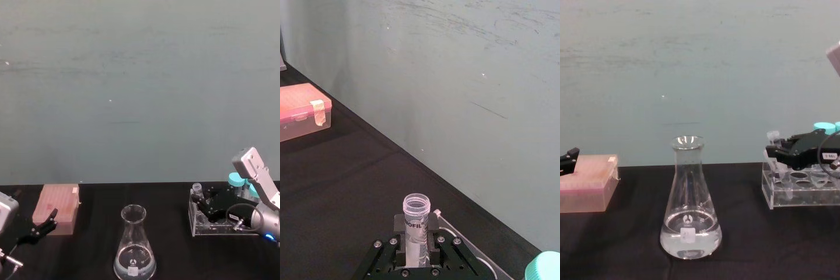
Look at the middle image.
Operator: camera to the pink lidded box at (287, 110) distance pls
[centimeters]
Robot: 32.7 centimeters.
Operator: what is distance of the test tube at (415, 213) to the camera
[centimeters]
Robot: 14.3 centimeters.
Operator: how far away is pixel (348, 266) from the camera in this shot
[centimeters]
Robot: 22.8 centimeters.
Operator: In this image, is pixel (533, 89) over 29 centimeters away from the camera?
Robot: Yes.
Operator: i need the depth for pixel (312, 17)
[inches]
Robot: 41.5 inches.
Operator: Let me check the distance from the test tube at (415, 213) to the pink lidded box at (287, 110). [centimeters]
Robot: 28.1 centimeters.
